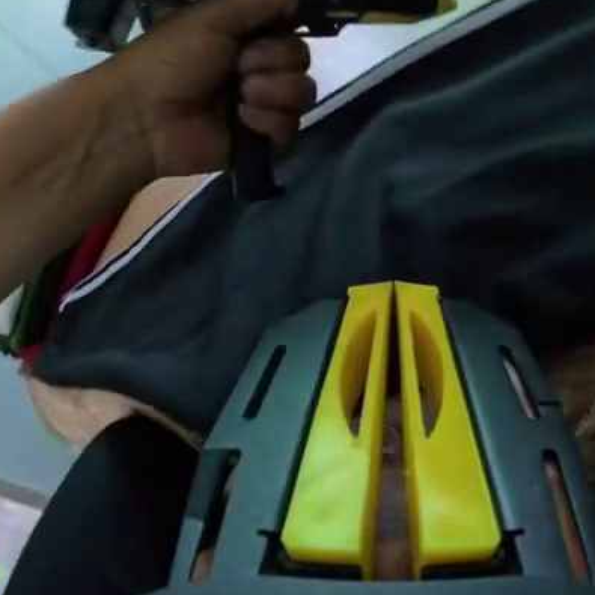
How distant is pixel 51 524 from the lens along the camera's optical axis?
376mm

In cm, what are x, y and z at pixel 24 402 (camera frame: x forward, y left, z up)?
(177.5, 131.3, -47.4)

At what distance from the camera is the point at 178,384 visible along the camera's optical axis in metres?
0.35

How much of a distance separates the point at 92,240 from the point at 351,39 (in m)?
0.81

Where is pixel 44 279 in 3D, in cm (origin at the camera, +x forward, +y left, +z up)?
(95.7, 62.6, 4.5)

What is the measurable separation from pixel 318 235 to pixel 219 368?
133mm

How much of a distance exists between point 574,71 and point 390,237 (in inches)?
7.03

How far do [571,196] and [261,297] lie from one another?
0.24 m

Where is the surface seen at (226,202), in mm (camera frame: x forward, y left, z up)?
(471, 82, 106)

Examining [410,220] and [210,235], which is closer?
[410,220]

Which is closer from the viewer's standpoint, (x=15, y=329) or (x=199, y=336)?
(x=199, y=336)

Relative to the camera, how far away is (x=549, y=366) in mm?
177

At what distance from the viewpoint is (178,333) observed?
0.43 meters

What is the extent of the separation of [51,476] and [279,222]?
2109mm

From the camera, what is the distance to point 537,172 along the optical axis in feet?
0.66

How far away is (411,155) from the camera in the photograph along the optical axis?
301 millimetres

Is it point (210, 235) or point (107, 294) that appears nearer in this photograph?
point (210, 235)

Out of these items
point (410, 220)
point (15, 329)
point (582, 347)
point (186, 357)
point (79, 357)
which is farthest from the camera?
point (15, 329)

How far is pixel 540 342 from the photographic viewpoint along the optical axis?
0.17 metres

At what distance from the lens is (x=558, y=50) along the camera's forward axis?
0.24m

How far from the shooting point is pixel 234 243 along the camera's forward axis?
437mm

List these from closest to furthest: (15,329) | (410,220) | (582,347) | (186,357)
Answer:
1. (582,347)
2. (410,220)
3. (186,357)
4. (15,329)

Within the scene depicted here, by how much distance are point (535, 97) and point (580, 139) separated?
0.227ft
